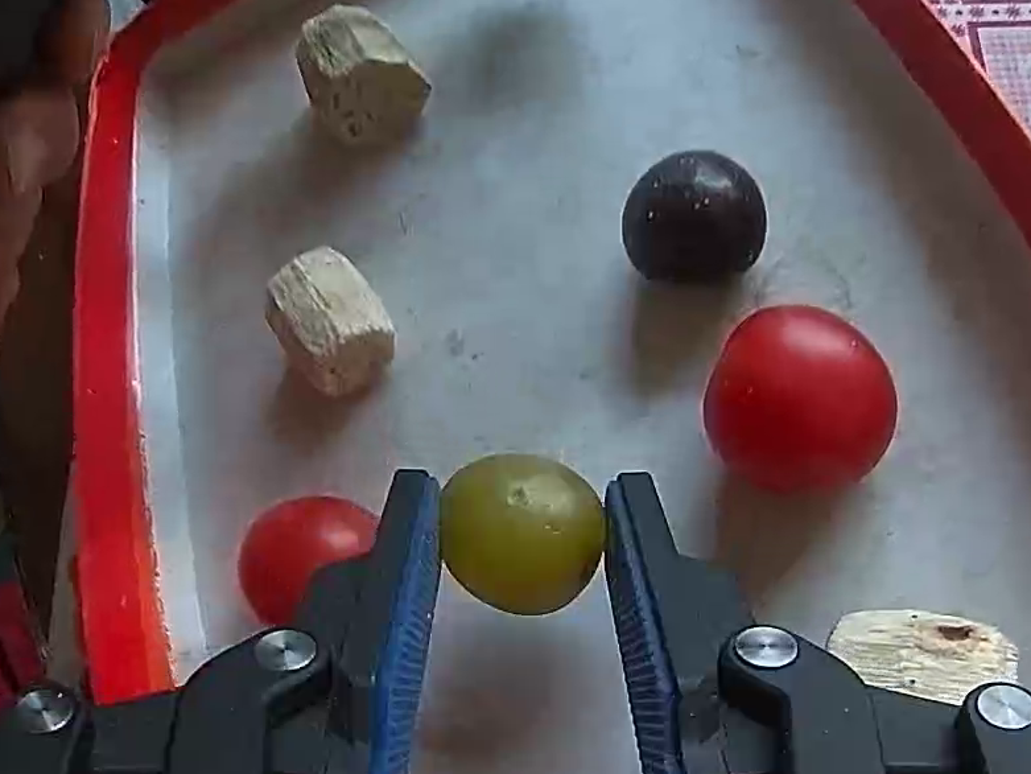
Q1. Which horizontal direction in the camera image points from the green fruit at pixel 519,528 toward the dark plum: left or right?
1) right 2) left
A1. 1

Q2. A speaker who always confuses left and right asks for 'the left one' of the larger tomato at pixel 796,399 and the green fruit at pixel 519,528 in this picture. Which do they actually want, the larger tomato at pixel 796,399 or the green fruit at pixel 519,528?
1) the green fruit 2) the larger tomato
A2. 2

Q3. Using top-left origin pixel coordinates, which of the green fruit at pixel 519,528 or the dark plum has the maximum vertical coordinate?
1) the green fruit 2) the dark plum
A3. 1

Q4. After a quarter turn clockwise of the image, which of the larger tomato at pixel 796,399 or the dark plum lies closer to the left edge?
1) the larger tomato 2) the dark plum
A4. 1

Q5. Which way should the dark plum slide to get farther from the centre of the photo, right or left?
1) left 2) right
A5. 2

